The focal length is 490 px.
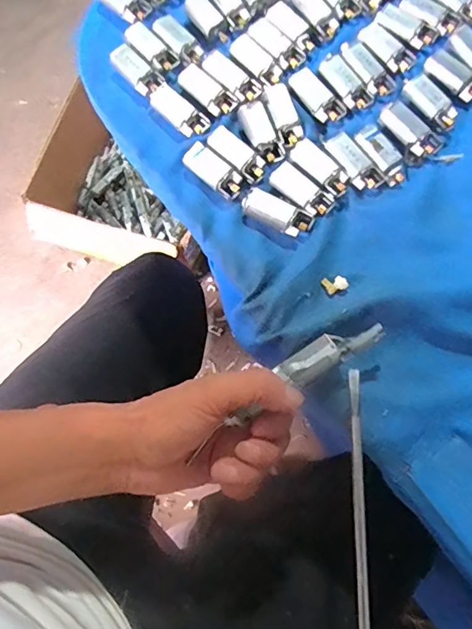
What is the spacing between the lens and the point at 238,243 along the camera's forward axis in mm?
346

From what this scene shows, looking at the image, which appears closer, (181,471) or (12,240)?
(181,471)

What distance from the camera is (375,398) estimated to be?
317mm

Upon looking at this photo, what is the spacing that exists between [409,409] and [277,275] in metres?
0.12

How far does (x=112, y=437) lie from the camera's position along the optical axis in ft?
0.95

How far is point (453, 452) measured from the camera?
307 mm

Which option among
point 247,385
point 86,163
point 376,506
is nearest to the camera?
point 247,385

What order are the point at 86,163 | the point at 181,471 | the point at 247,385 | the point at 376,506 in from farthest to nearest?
1. the point at 86,163
2. the point at 376,506
3. the point at 181,471
4. the point at 247,385

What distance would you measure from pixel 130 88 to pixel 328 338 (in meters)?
0.24

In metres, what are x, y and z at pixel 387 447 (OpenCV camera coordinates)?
(0.095, 0.083, 0.308)

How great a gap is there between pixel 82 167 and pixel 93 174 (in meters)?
0.03

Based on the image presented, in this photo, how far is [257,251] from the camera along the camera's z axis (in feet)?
1.13

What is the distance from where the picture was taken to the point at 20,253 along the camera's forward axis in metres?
1.04

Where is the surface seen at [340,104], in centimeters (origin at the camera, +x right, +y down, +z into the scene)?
(7.7, -15.3, 36.0)

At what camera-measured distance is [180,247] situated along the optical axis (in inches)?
32.15

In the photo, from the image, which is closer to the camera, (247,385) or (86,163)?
(247,385)

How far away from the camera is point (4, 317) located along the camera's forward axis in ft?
3.33

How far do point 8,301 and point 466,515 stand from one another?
955mm

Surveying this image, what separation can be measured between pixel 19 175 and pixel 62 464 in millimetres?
946

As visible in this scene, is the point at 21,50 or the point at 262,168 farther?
the point at 21,50

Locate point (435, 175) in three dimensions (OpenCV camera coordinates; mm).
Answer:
(144, -101, 355)

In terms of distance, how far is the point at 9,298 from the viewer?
1.02 m

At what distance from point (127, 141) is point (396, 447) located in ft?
0.95
